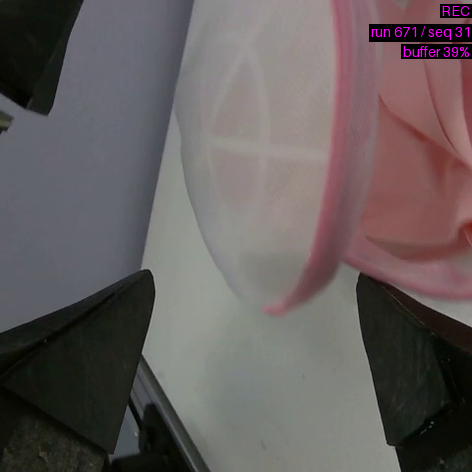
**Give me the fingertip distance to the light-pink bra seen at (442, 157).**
Right now, the light-pink bra seen at (442, 157) is 13.7 cm from the gripper tips.

